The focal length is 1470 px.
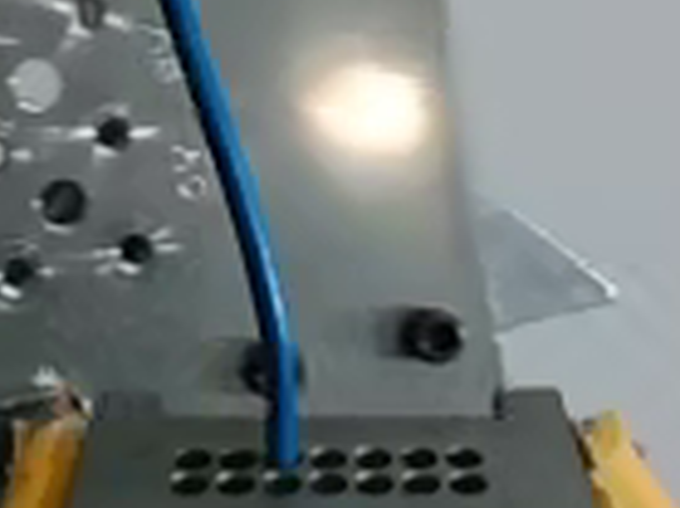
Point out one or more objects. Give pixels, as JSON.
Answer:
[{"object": "dark connector", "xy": [330, 505]}, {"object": "blue cable", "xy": [183, 7]}]

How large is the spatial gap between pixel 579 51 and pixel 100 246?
0.336 feet

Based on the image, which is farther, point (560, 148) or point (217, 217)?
point (560, 148)

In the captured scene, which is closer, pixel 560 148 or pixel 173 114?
pixel 173 114

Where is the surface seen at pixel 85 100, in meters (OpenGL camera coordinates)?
(-0.042, 0.025, -0.241)

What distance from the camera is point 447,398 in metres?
0.264

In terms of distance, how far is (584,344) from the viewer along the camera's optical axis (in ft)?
0.960

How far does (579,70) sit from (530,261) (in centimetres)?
3.8

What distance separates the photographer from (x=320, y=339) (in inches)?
10.10

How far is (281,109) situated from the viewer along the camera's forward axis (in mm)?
250

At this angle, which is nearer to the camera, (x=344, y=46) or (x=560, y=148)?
(x=344, y=46)

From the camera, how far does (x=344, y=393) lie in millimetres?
259

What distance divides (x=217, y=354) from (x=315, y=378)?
18mm

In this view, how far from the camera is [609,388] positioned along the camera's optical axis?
0.296m

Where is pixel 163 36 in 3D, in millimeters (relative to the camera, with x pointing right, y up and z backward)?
(-29, 36, -243)

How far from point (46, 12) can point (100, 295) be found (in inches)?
1.86

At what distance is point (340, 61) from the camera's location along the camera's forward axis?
252mm

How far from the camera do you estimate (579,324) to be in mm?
291
